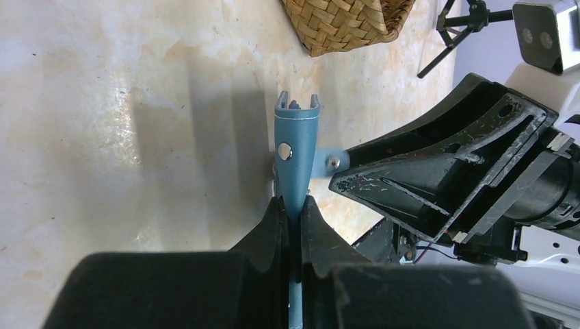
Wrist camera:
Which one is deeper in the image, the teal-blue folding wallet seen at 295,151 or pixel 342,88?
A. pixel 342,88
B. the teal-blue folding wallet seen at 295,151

A

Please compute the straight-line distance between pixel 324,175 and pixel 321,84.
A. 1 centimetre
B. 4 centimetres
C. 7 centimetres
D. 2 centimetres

C

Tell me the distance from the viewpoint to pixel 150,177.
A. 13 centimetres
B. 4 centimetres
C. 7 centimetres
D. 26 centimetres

A

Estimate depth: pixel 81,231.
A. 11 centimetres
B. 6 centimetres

A

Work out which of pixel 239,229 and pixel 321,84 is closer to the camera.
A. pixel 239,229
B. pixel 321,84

A

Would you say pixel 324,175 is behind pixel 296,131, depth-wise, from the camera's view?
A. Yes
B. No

A

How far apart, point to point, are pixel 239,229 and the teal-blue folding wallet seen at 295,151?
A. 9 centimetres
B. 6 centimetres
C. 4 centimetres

A

